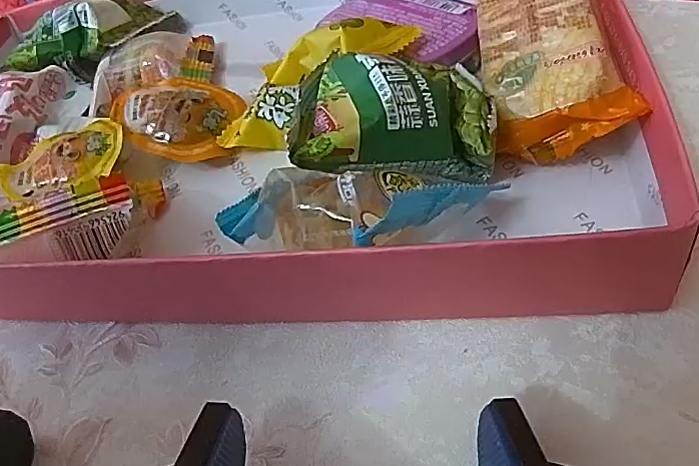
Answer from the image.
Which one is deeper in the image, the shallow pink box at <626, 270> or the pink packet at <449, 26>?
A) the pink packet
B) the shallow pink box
A) the pink packet
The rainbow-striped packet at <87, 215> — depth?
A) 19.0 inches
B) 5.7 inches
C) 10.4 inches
B) 5.7 inches
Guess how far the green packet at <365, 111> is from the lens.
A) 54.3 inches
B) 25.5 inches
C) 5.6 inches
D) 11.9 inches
C) 5.6 inches
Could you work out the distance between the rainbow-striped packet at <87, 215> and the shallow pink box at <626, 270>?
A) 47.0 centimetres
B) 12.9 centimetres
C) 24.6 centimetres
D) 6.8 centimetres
B) 12.9 centimetres
